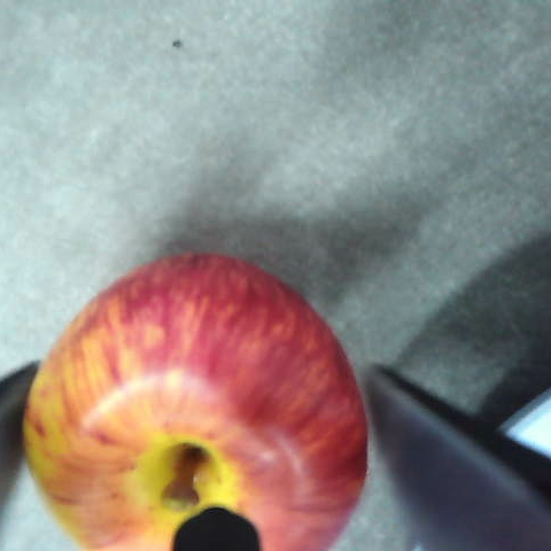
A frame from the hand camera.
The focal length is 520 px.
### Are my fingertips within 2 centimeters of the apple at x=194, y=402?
nope

